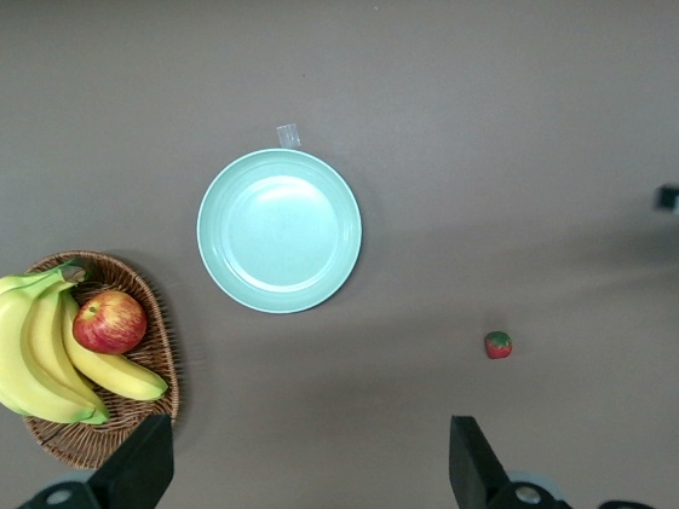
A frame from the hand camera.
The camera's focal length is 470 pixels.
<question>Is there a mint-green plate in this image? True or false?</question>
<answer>True</answer>
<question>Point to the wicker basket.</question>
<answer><133, 284></answer>
